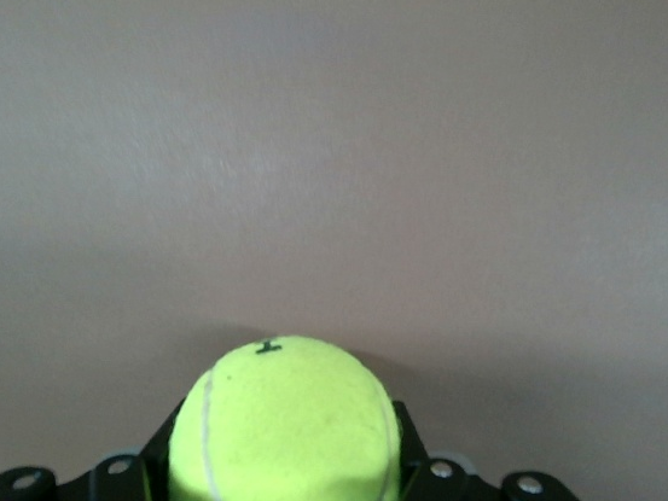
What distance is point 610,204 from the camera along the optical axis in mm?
175

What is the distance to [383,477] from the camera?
11.0 centimetres

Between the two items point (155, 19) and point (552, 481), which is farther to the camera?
point (155, 19)

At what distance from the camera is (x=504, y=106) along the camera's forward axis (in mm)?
178

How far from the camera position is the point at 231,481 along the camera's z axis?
0.339 feet

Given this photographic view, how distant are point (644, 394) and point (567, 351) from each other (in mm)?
32

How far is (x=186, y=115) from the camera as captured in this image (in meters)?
0.180

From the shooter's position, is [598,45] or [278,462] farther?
[598,45]

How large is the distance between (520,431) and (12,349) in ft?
0.645

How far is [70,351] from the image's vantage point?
0.584ft

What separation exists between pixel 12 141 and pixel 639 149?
0.794 ft

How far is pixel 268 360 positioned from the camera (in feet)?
0.414

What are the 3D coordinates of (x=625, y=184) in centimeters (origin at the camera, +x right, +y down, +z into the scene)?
(10.9, -2.5, 17.5)

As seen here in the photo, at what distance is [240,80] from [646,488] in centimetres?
21.5

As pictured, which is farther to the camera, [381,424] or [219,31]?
[219,31]

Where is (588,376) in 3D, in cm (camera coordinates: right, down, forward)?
(9.4, 4.7, 17.3)

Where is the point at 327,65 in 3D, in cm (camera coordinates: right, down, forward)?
(-0.2, -7.1, 18.0)

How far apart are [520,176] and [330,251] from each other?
7.7cm

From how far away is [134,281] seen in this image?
7.02 inches

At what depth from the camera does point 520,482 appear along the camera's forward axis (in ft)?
0.343

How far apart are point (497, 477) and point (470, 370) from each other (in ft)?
0.134
